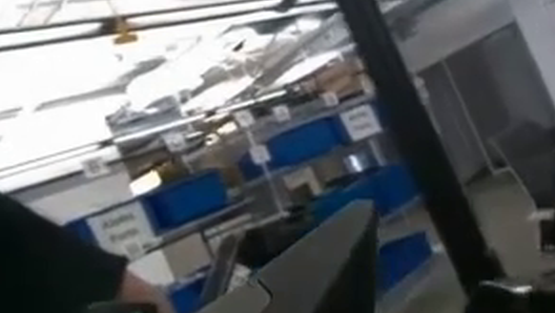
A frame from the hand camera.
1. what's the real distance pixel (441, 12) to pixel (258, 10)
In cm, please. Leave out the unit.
154.5
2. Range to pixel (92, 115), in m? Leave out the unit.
5.150
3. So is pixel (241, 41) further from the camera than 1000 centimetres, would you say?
no
